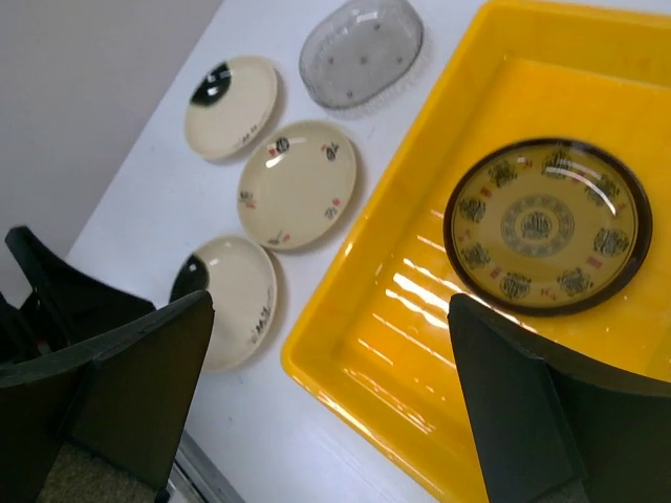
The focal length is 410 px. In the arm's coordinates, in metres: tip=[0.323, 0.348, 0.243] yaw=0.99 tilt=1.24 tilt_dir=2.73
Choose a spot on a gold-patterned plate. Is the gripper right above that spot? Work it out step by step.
Gold-patterned plate: pixel (548, 220)
Spot straight below the gripper: (459, 351)
Offset right in the image ≈ 0.082 m
Offset up in the image ≈ 0.101 m
Image right, in the arm's axes = (cos(yaw), sin(yaw)) = (cos(0.99), sin(0.99)) = (0.549, 0.836)
Image up, in the arm's axes = (-sin(yaw), cos(yaw)) = (-0.836, 0.549)
Move = offset right × image right + offset up × image up = 0.082 × (0.549, 0.836) + 0.101 × (-0.836, 0.549) = (-0.039, 0.124) m
New position = tip + move = (0.323, 0.348) + (-0.039, 0.124) = (0.284, 0.472) m
Length of the move = √((-0.039)² + 0.124²) = 0.130 m
Lined up (within 0.02 m)? 0.130 ≥ 0.02, so no
